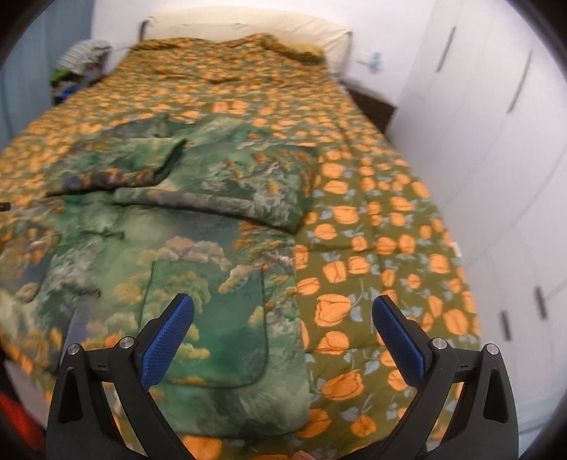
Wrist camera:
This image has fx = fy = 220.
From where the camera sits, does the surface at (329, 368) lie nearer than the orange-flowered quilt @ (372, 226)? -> Yes.
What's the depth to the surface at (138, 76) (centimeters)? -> 83.5 centimeters or so.
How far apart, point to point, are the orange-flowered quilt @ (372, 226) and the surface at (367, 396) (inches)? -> About 11.0 inches.
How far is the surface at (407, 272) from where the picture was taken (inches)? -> 12.1 inches from the camera.
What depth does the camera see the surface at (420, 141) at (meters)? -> 1.256 meters.
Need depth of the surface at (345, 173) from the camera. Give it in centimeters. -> That's 44.1 centimeters.
